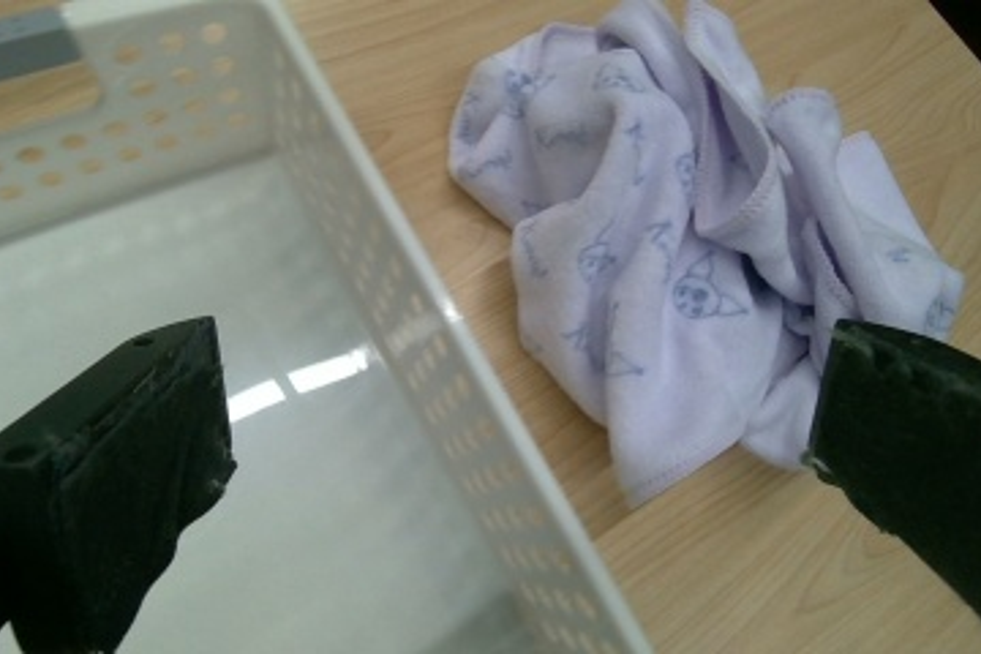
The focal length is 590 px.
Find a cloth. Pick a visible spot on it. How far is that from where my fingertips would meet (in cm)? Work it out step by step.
Where the fingertips would meet: at (508, 366), depth ≈ 11.4 cm
Cloth: at (671, 257), depth ≈ 21.9 cm
Ahead = object depth − fingertip depth = 21.9 − 11.4 = 10.5 cm
Right of the fingertips ≈ 6.9 cm
Down from the fingertips ≈ -3.3 cm
Total distance = √(ahead² + right² + down²) = √(10.5² + 6.9² + (-3.3)²) = 13.0 cm
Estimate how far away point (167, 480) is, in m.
0.072
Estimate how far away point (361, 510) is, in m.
0.231
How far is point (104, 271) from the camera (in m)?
0.238
